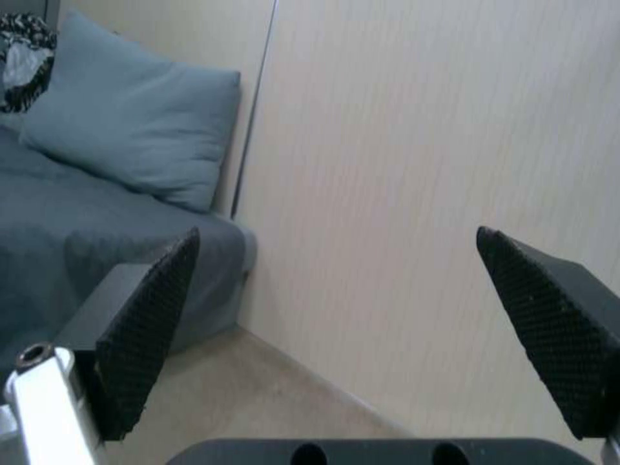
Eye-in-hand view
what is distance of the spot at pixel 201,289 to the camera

About 35.5 in.

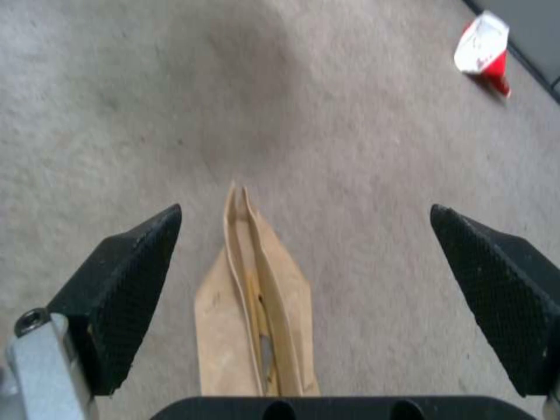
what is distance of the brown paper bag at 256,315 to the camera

About 10.0 in.

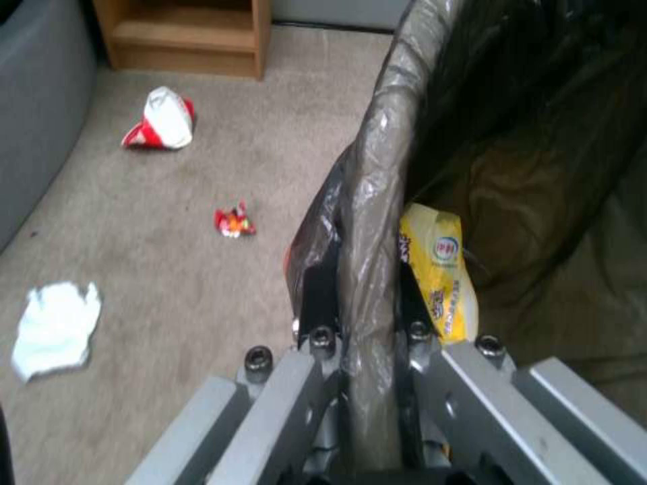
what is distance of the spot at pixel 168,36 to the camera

About 33.0 in.

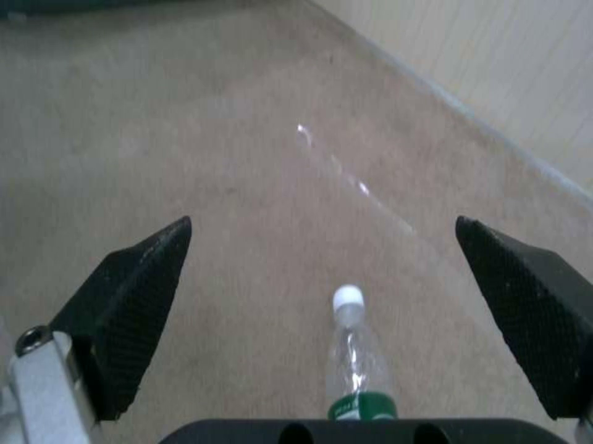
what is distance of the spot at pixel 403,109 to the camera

About 24.8 in.

